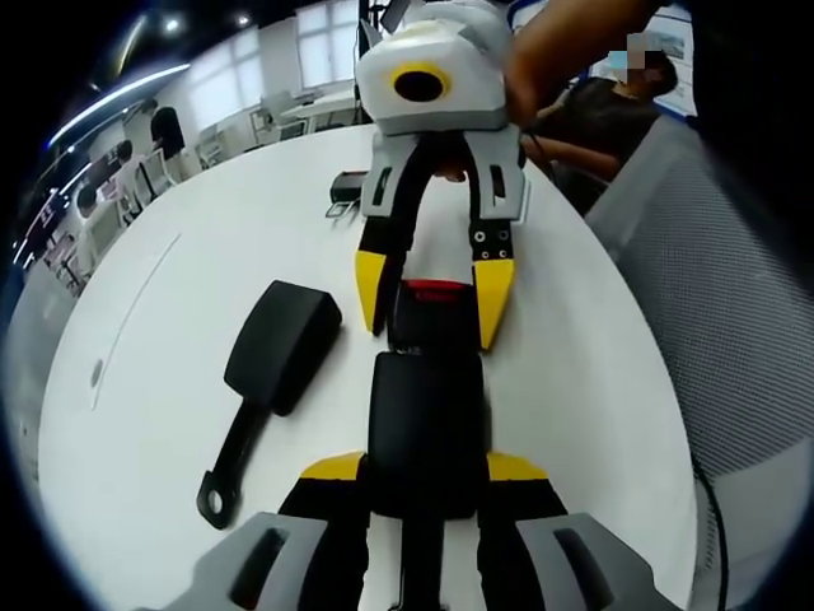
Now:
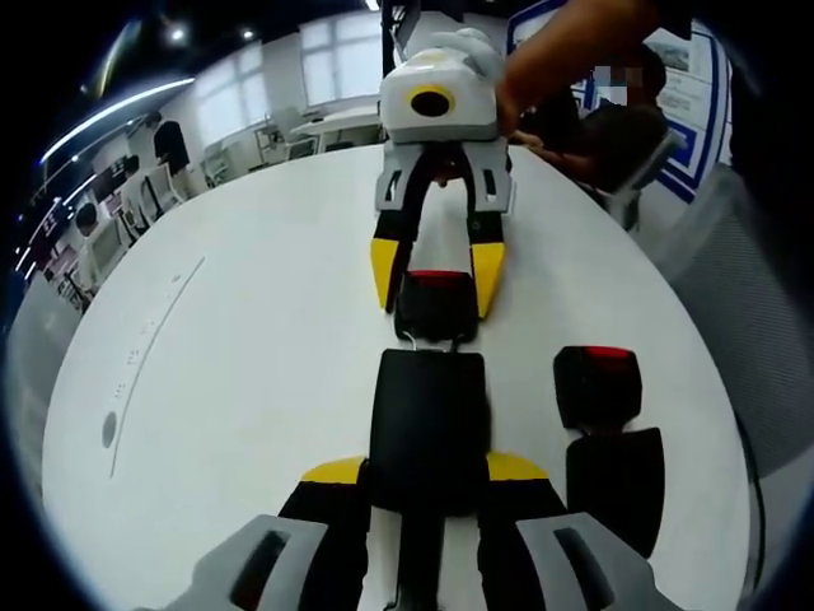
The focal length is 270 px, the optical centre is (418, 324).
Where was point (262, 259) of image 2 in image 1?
[222, 229]
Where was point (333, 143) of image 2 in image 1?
[324, 125]
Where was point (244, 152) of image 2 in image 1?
[239, 134]
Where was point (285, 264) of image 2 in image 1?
[236, 231]
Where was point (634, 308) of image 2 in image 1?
[535, 256]
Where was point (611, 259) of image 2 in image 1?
[527, 214]
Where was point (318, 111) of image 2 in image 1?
[312, 93]
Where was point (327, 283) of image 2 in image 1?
[260, 242]
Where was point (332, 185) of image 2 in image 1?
[292, 165]
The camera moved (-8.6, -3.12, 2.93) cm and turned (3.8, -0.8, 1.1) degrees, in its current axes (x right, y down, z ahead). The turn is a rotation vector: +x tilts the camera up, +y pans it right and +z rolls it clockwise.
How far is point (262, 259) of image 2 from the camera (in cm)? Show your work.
In image 1: (222, 229)
Lens distortion: too large to triangulate
Depth ≈ 24.5 cm
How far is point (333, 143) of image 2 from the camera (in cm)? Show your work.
In image 1: (324, 125)
Lens distortion: too large to triangulate
Depth ≈ 177.7 cm
